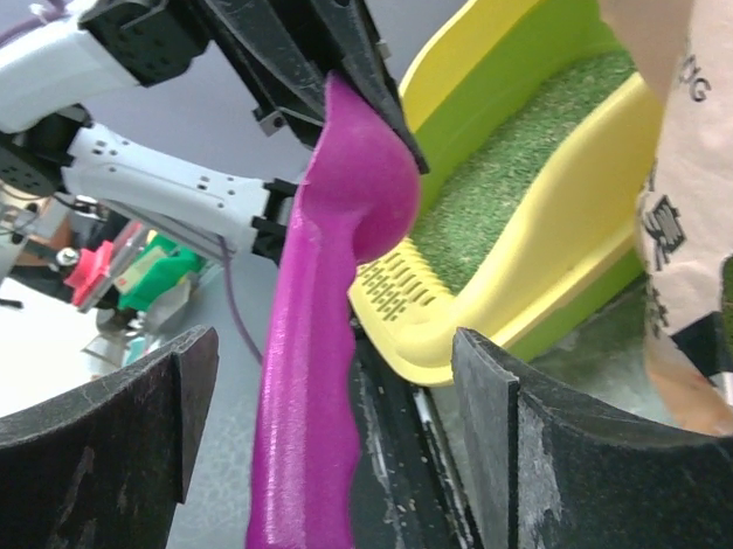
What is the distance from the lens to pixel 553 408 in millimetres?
84

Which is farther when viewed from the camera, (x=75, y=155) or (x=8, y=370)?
(x=8, y=370)

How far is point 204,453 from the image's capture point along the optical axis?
68.5 cm

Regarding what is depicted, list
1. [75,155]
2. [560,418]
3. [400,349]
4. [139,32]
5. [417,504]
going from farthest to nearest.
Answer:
1. [75,155]
2. [417,504]
3. [400,349]
4. [139,32]
5. [560,418]

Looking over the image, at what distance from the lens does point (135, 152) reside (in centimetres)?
50.0

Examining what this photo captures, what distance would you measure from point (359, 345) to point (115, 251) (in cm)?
113.1

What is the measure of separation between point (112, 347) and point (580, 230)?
10.393 feet

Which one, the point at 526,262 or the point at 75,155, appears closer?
the point at 526,262

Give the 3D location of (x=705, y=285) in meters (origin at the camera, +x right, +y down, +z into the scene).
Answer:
(0.108, 0.004, 0.162)

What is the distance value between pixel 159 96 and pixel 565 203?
2.070 feet

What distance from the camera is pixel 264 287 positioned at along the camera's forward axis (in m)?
0.776

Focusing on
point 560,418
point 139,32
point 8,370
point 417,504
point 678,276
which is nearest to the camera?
point 560,418

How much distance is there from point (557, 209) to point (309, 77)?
0.177 m

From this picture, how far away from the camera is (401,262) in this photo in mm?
456

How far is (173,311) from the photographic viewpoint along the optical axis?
35.85 inches

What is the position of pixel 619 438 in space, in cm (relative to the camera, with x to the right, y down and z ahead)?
(3.2, 2.1, 6.4)

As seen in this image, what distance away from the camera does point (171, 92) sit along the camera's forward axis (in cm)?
72.9

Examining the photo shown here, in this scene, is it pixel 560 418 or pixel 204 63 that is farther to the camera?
pixel 204 63

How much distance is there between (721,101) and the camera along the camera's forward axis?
0.483 feet

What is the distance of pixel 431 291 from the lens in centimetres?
41.4

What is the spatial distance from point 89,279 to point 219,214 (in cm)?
109.0

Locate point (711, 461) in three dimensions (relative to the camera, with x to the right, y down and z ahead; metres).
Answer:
(0.031, 0.017, 0.047)

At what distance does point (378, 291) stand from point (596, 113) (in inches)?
8.83
